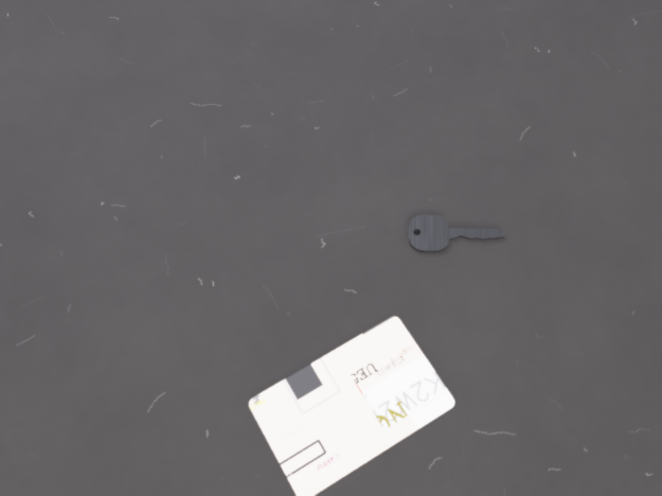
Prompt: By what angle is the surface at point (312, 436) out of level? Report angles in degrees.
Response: Around 0 degrees.

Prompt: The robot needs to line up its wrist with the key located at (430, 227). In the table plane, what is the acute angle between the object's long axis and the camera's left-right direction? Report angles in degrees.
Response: Around 3 degrees.

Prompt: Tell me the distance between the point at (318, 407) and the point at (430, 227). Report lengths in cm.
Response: Around 11.3 cm.

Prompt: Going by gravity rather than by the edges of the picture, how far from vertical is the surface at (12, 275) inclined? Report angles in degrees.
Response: Around 90 degrees.

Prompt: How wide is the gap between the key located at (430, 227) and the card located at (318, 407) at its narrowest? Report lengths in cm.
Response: Around 3.9 cm.

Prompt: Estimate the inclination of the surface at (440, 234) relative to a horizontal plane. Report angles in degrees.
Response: Around 0 degrees.

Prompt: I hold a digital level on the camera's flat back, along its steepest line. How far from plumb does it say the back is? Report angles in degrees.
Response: Around 63 degrees.

